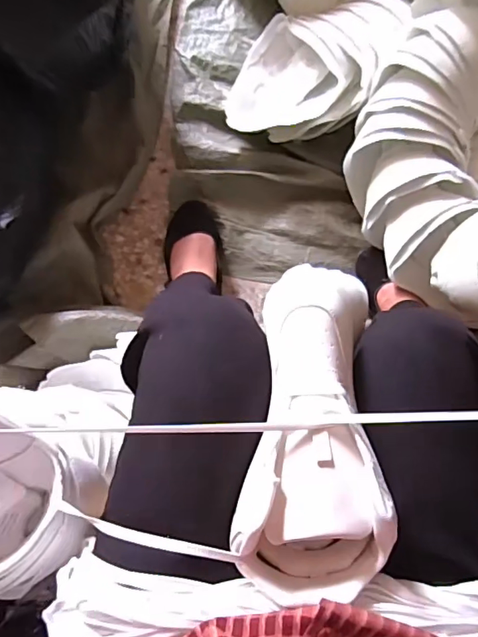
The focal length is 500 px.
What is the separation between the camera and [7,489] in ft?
1.721

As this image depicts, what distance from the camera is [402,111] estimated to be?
30.63 inches

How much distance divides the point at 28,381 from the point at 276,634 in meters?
0.601

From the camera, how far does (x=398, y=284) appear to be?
82.8 cm

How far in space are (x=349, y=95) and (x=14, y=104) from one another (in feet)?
1.635

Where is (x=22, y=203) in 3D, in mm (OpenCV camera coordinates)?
(-309, -159, 803)

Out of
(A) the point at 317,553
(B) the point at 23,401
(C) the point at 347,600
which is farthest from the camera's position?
(B) the point at 23,401

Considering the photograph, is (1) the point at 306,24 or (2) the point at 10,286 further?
(1) the point at 306,24

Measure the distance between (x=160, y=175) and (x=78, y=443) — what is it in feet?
1.751

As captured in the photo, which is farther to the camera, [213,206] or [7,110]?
[213,206]

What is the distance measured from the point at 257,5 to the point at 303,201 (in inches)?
14.65

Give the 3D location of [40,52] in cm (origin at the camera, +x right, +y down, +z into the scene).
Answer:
(-25.5, -34.4, 75.0)

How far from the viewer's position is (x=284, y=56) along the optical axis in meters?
0.922

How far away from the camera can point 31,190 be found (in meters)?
0.823

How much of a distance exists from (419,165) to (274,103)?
27.5cm

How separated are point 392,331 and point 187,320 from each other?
0.524 feet

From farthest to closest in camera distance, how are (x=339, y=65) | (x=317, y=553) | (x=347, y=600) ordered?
(x=339, y=65), (x=317, y=553), (x=347, y=600)

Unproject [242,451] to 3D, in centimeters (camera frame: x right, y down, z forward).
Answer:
(0.4, 10.2, 37.1)

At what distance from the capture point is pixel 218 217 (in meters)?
0.907

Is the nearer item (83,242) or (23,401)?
(23,401)

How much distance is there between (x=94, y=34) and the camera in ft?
2.519

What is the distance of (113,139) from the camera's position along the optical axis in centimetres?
94.2

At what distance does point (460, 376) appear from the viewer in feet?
1.234
